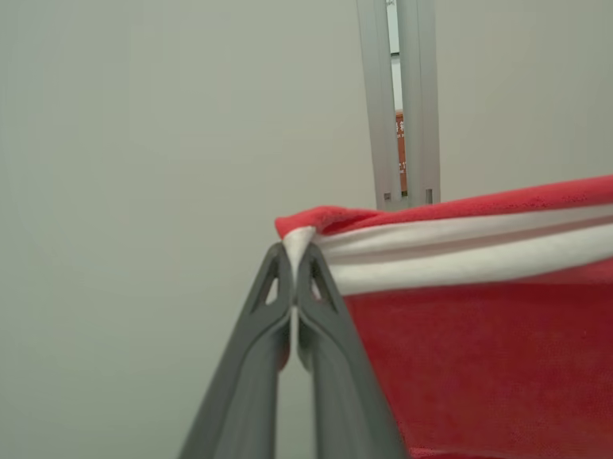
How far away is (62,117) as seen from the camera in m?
0.410

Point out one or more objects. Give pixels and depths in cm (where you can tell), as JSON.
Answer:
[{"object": "vertical metal post", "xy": [421, 80], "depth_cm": 43.0}, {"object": "garment", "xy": [552, 357]}]

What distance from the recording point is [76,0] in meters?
0.386

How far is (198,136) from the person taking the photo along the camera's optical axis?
1.397ft

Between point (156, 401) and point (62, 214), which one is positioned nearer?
point (62, 214)

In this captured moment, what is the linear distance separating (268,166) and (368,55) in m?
0.158

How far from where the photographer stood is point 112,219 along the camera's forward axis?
437 mm

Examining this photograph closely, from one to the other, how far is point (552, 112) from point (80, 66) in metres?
0.520

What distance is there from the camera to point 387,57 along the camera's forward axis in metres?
0.422

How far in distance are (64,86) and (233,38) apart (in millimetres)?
192

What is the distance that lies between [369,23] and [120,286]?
41.0 cm

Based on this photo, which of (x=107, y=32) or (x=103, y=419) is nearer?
(x=107, y=32)

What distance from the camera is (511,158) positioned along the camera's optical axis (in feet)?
1.491

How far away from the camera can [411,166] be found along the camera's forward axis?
17.67 inches

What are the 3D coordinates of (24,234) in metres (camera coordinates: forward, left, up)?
(0.433, 0.333, -0.006)

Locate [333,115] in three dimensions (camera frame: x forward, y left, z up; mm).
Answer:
(431, -30, 125)

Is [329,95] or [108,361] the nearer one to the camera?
[329,95]

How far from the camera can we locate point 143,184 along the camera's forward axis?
16.98 inches
